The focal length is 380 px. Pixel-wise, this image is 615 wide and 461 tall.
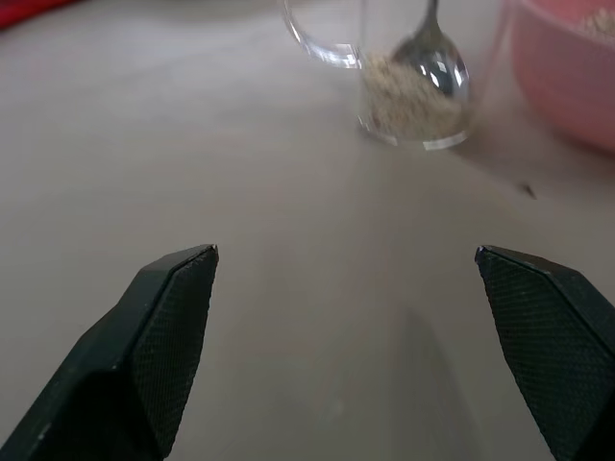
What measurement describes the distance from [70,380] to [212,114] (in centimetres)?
17.9

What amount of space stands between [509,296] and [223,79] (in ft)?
0.68

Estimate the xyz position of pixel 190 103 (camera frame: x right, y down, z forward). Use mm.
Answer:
(-72, -75, 217)

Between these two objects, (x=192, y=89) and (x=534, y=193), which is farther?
(x=192, y=89)

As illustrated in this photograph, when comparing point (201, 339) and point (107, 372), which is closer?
point (107, 372)

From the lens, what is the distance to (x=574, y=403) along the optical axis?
2.54 inches

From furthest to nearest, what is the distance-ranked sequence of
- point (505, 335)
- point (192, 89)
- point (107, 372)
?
point (192, 89) → point (505, 335) → point (107, 372)

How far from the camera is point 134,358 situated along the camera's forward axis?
0.186ft

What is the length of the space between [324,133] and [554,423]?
0.16 m

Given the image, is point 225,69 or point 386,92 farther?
point 225,69

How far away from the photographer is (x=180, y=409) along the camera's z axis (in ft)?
0.25

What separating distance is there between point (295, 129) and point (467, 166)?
0.290 feet

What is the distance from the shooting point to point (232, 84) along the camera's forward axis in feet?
0.74

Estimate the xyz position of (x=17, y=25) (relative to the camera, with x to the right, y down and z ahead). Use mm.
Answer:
(-235, -163, 293)

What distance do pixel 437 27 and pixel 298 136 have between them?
0.08 metres

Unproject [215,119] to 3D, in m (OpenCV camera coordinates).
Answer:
(-0.055, -0.062, 0.208)

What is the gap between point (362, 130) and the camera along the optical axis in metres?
0.20

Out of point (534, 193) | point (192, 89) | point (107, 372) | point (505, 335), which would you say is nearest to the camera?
point (107, 372)

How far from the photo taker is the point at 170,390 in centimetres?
7.0

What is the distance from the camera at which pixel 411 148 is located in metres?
0.19

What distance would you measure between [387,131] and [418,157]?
0.02 metres

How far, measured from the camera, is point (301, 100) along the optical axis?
216mm

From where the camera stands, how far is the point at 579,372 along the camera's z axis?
0.208 ft
